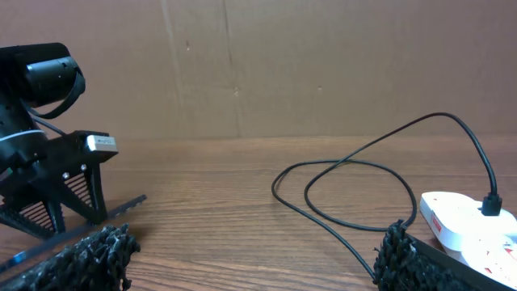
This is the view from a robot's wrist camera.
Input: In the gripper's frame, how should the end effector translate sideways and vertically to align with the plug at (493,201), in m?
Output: right: 0.232 m / down: 0.086 m
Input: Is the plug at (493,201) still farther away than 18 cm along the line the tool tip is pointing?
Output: no
